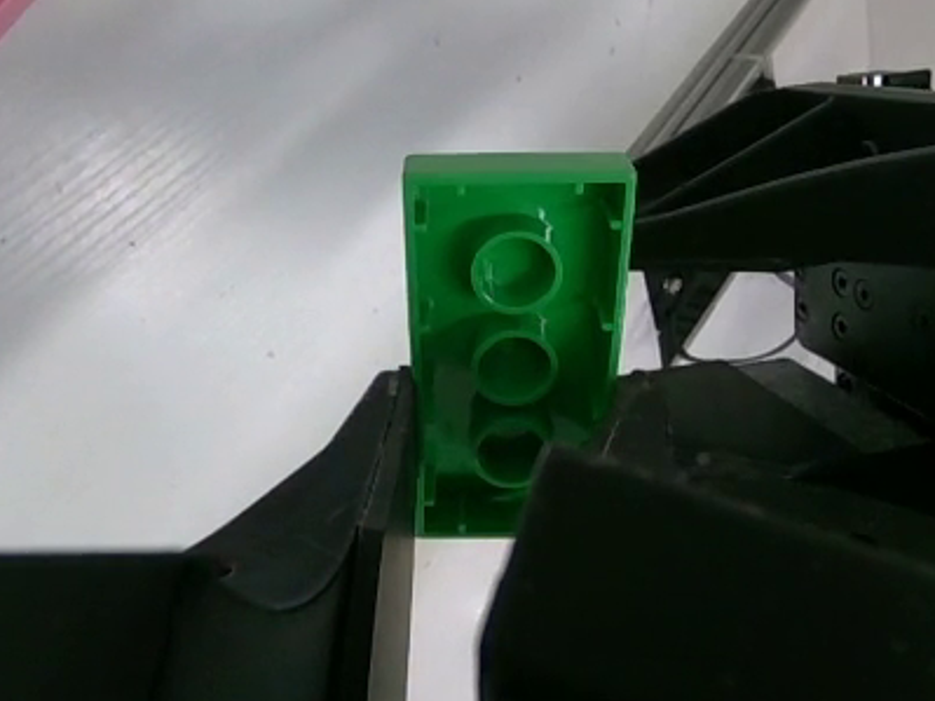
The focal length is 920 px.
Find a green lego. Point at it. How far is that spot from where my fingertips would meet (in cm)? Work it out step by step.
Where the fingertips would meet: at (438, 402), depth ≈ 14.9 cm
Green lego: at (519, 237), depth ≈ 12.9 cm
Ahead = object depth - fingertip depth = 12.9 - 14.9 = -2.0 cm
Right of the fingertips ≈ 1.2 cm
Down from the fingertips ≈ -2.5 cm
Distance = √(ahead² + right² + down²) = √((-2.0)² + 1.2² + (-2.5)²) = 3.4 cm
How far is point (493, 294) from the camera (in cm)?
13.2
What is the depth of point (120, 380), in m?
0.305
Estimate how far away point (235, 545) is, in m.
0.082
